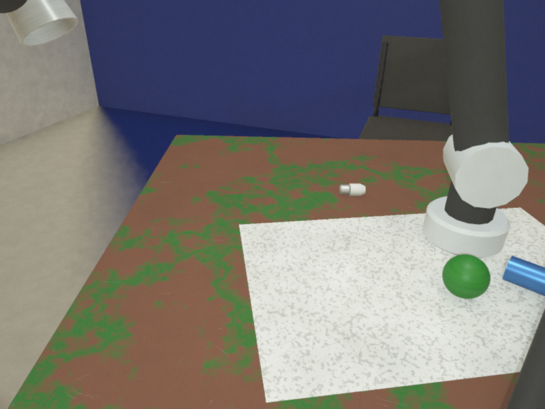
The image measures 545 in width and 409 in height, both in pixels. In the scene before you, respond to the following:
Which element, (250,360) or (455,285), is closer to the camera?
(250,360)

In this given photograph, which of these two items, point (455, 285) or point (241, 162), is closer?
point (455, 285)

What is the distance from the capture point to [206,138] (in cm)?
79.6

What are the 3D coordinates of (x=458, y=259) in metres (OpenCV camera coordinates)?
(0.178, 0.052, 0.406)

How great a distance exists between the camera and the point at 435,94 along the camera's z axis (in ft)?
6.79

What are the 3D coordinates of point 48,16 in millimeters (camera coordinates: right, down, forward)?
(-239, -200, 452)

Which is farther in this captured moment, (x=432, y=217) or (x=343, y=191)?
(x=343, y=191)

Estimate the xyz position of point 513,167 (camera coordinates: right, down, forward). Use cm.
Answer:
(24.1, -3.7, 42.5)

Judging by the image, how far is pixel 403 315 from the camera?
0.39 m

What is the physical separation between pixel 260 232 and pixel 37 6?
0.34 metres

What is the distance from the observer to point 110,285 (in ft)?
1.39

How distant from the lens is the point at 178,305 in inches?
15.78

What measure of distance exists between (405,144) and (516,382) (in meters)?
0.53

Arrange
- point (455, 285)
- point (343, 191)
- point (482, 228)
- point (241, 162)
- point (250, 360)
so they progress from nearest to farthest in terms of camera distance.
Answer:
1. point (250, 360)
2. point (455, 285)
3. point (482, 228)
4. point (343, 191)
5. point (241, 162)

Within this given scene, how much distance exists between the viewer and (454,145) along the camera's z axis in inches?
18.26

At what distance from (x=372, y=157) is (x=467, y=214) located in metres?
0.28

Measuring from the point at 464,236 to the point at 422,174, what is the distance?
0.23 meters

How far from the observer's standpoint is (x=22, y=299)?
1616 mm

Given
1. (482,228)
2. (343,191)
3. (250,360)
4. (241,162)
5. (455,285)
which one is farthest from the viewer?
(241,162)

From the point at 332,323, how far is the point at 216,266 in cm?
14.0

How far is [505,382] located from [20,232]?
2174 millimetres

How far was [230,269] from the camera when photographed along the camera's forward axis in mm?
450

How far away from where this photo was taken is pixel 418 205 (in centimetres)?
58.2
